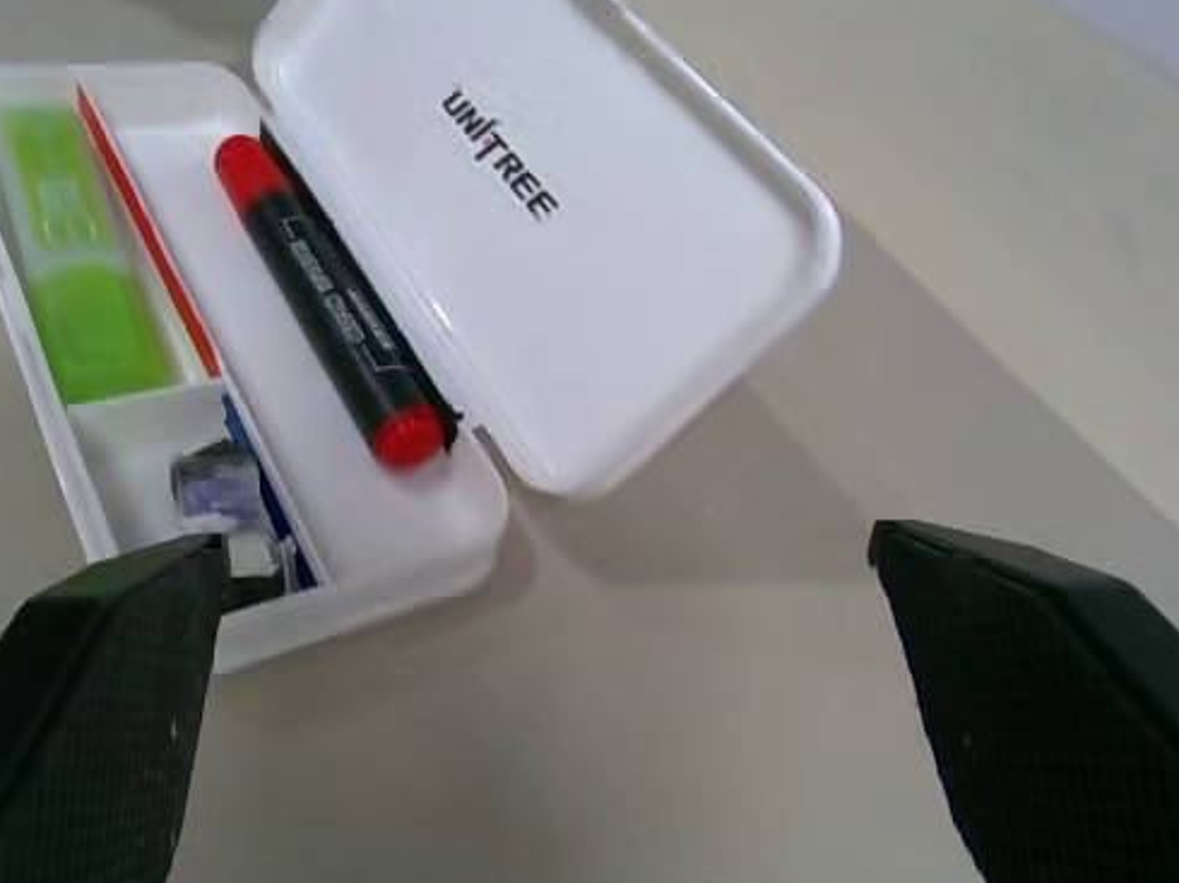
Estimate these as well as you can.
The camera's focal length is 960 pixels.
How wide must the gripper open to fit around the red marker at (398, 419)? 17 mm
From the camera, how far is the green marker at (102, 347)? 221 mm
